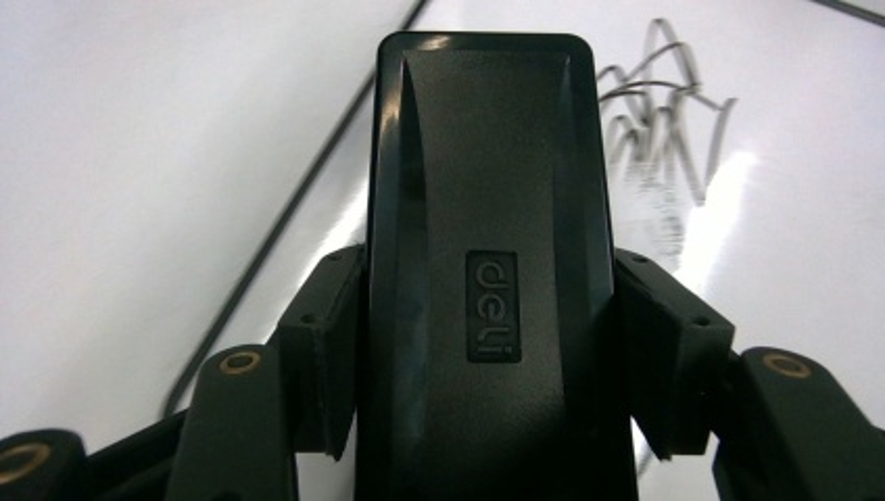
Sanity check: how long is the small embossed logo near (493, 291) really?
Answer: close to 0.7 inches
